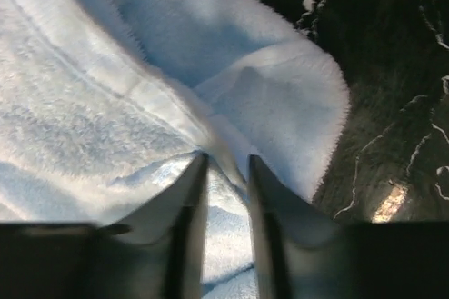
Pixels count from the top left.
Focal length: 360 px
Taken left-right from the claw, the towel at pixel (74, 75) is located 6.4 cm left.
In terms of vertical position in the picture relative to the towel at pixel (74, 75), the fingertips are further down.
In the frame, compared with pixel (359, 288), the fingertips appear higher.
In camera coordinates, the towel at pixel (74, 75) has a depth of 15.0 cm.
